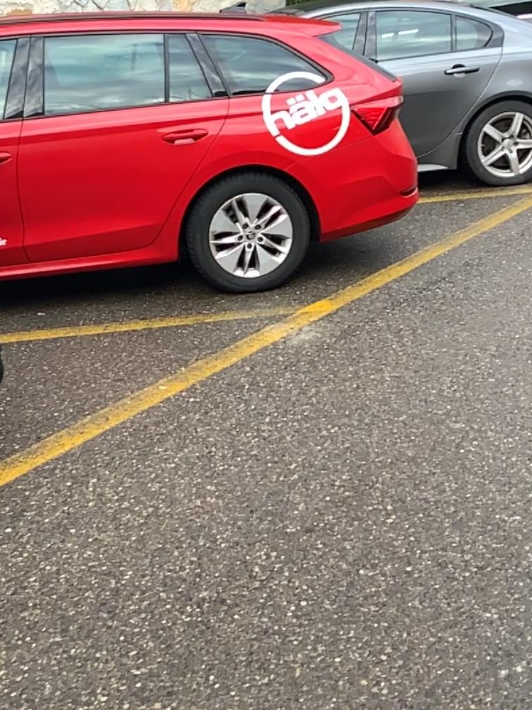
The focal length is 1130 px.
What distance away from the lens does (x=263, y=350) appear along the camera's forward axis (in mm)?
4927

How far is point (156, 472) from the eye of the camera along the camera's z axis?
3.77m

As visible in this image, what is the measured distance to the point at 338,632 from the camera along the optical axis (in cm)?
282

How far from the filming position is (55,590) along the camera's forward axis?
308 cm

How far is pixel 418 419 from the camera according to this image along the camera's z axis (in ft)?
13.5

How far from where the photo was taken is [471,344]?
193 inches

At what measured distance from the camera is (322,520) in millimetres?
3393

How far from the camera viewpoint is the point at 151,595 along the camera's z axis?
303cm

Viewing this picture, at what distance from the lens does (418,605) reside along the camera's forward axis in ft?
9.55
